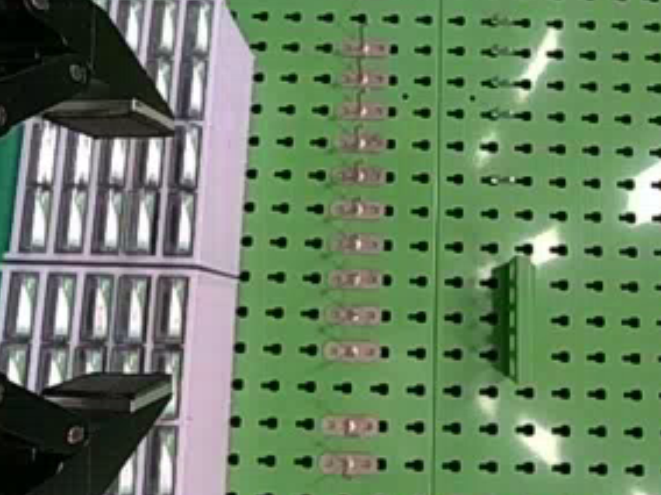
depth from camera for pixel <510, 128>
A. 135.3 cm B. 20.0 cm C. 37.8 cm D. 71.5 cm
D. 71.5 cm
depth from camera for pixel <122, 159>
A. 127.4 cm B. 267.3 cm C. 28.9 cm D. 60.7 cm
D. 60.7 cm
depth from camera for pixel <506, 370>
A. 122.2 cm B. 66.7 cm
B. 66.7 cm
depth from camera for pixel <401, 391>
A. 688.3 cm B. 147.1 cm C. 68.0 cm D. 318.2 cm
C. 68.0 cm
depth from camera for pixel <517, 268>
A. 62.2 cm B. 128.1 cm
A. 62.2 cm
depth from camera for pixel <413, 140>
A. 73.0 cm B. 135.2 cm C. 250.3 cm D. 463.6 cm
A. 73.0 cm
